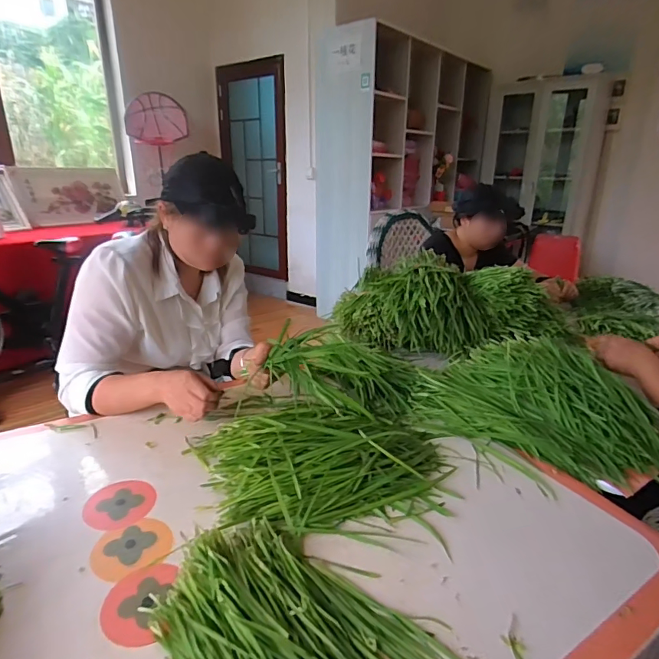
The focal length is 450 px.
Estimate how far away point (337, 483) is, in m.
0.639
